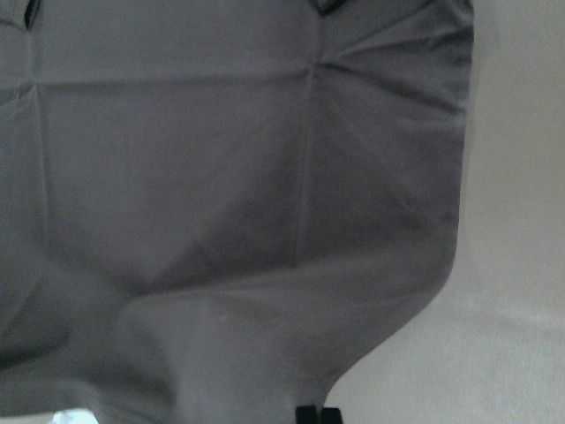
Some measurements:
### What's the depth to point <538, 362>?
28.0 centimeters

### How far from the camera would you say point <481, 19> is?
25.8 centimeters

### So how far away from us is point <532, 336> in this picture?
27.8 centimeters

### closer one? point <263, 116> / point <451, 75>
point <451, 75>

### Distance from camera to point <365, 285>: does it exceed 70 centimeters?
no

### How far does the camera sit from point <368, 202>?
30.2 centimeters

